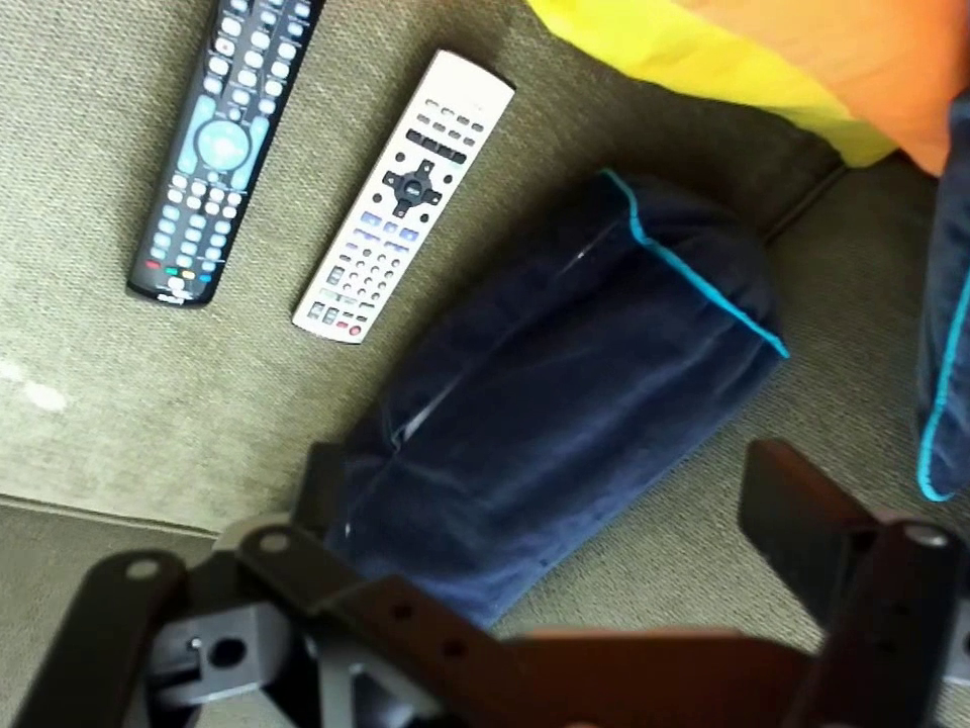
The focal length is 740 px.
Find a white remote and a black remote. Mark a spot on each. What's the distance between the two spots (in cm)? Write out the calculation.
White remote: pixel (460, 99), depth: about 40.0 cm
Black remote: pixel (254, 49), depth: about 35.9 cm
Offset across the image: about 10.3 cm
Depth offset = 40.0 - 35.9 = 4.1 cm
Straight-line distance = sqrt(offset across the image^2 + depth offset^2) = sqrt(10.3^2 + 4.1^2) = 11.1 cm
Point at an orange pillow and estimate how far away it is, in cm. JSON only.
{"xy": [886, 52], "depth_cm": 27.3}
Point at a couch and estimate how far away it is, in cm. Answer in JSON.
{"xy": [24, 423], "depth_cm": 48.5}
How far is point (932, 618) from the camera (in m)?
0.09
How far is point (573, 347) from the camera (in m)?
0.42
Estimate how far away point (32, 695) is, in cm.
8.5
